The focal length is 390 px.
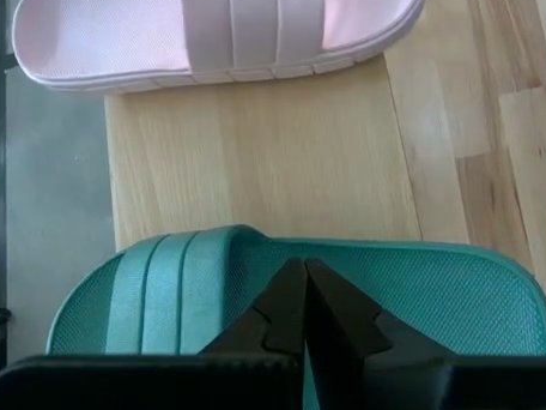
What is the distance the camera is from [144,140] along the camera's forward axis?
0.259 metres

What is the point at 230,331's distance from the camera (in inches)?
2.51

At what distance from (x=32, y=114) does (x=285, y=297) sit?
1.957m

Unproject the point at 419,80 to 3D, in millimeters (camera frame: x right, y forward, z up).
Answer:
(135, 357, 114)

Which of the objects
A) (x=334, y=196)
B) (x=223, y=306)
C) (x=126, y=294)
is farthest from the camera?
(x=334, y=196)

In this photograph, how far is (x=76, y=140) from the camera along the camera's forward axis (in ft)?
5.203

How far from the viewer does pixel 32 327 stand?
1523mm

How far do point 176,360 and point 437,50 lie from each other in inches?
15.40

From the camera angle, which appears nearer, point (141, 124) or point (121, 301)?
point (121, 301)

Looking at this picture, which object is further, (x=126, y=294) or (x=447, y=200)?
(x=447, y=200)

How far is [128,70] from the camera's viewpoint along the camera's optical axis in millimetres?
246

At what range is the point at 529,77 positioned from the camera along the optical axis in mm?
329

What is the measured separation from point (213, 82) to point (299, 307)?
19.7 cm

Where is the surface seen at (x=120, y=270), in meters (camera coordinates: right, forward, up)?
(-0.079, 0.200, -0.034)

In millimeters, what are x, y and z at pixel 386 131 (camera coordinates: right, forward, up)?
(62, 211, 40)

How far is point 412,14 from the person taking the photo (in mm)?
201

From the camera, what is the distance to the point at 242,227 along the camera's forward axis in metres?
0.189

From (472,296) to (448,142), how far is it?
213 millimetres

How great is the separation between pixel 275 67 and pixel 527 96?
0.241 meters

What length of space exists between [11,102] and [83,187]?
59.9 cm

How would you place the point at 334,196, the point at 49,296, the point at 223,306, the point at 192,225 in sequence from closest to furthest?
the point at 223,306
the point at 334,196
the point at 192,225
the point at 49,296

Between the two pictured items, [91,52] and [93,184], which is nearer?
[91,52]

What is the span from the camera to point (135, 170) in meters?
0.258
